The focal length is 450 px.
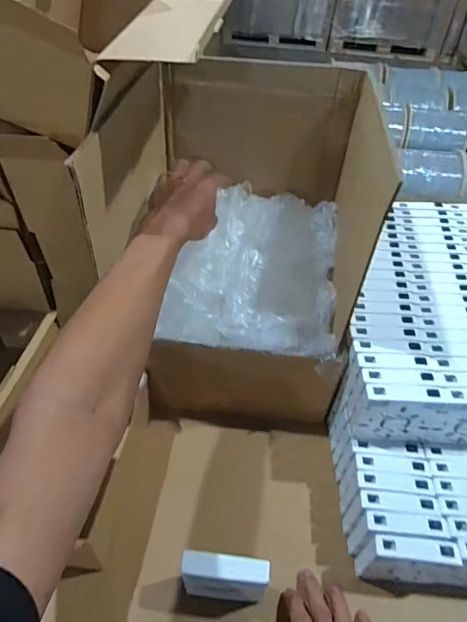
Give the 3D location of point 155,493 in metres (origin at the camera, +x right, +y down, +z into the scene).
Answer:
(-0.098, 0.229, 0.565)

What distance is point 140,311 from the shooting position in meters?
0.388

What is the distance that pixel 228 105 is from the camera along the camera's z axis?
63.8cm

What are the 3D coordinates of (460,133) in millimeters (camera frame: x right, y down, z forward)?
(1161, -907, 2301)

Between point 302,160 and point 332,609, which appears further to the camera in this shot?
point 302,160

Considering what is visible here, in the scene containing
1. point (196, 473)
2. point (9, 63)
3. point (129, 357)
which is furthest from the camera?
point (196, 473)

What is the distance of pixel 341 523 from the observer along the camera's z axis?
55.1 centimetres

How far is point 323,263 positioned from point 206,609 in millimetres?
452

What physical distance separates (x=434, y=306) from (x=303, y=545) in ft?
1.112

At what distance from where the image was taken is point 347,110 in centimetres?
61.9

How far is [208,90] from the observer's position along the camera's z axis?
0.624m

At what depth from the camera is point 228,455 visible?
603 millimetres

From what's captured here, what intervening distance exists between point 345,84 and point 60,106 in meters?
0.370

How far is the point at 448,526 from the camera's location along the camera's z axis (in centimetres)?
47.4

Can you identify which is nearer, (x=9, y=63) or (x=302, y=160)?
(x=9, y=63)

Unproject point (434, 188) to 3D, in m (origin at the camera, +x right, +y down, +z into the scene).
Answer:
(0.880, -0.537, 1.968)

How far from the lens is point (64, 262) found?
57.7cm

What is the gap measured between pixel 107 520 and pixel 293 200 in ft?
1.588

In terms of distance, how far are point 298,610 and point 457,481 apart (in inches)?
8.81

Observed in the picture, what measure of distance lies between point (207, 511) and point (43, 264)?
14.80 inches

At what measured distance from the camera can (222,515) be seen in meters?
0.555

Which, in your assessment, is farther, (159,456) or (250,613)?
(159,456)

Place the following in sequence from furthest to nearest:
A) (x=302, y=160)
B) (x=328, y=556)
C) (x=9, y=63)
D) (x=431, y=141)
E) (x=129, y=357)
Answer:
(x=431, y=141) → (x=302, y=160) → (x=328, y=556) → (x=9, y=63) → (x=129, y=357)
